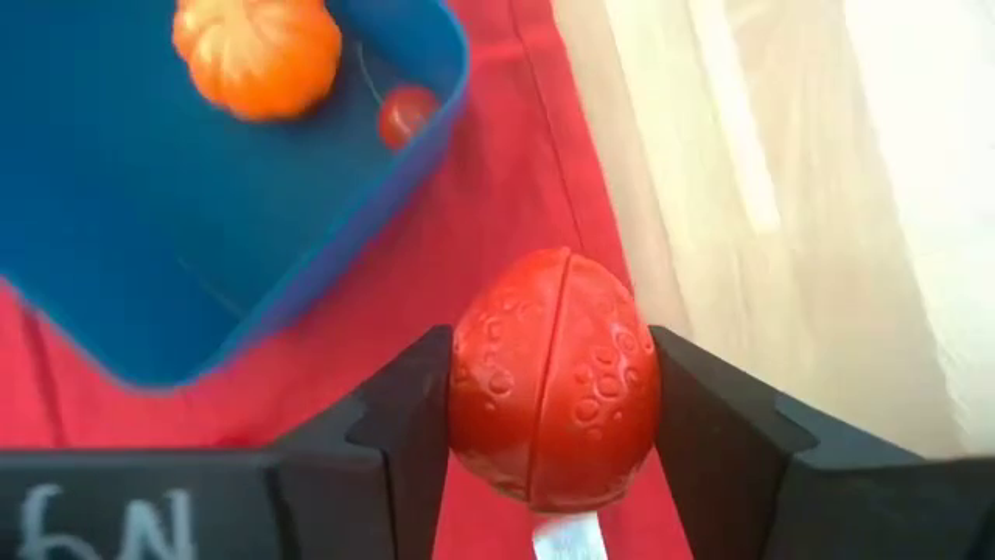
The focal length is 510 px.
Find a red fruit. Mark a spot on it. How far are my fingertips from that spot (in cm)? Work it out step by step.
Where the fingertips would meet: at (544, 363), depth ≈ 10.9 cm
Red fruit: at (554, 381), depth ≈ 8.8 cm
Forward = object depth − fingertip depth = 8.8 − 10.9 = -2.1 cm
Right of the fingertips ≈ 0.0 cm
Down from the fingertips ≈ 0.0 cm
Distance = √(forward² + right² + down²) = √((-2.1)² + 0.0² + 0.0²) = 2.1 cm
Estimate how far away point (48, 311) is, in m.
0.128
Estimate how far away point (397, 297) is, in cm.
19.2
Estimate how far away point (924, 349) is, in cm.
20.3
